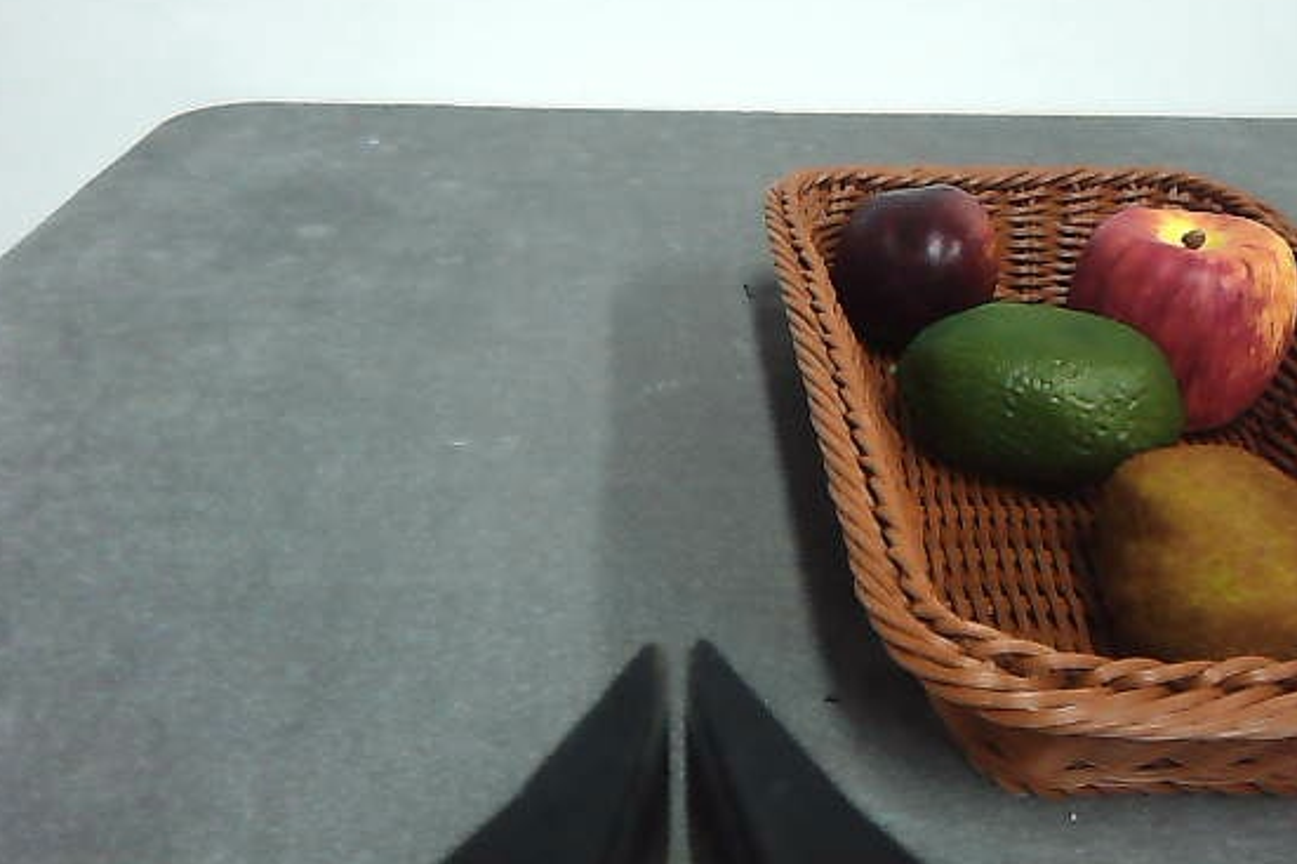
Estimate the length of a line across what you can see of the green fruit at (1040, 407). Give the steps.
True size ≈ 5.7 cm
Opposite edges: (1040, 304), (1040, 483)
Apparent size = 483 - 304 = 179 px
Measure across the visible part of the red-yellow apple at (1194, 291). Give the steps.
True size ≈ 7.1 cm
Opposite edges: (1119, 213), (1274, 374)
Apparent size = sqrt((1274 - 1119)^2 + (374 - 213)^2) = 223 px
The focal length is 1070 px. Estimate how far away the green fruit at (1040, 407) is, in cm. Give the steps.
Distance from the camera = focal length * true size / apparent size = 1070 * 5.7 / 179 = 34.1 cm
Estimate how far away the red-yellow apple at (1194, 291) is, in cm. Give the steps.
Distance from the camera = focal length * true size / apparent size = 1070 * 7.1 / 223 = 34.1 cm
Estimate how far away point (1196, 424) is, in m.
0.36
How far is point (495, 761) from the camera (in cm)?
25.6
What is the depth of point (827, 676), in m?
0.28
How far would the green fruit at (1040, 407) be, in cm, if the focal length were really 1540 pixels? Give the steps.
Distance from the camera = focal length * true size / apparent size = 1540 * 5.7 / 179 = 49.0 cm
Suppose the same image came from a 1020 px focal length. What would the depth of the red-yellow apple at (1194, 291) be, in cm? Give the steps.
Distance from the camera = focal length * true size / apparent size = 1020 * 7.1 / 223 = 32.5 cm
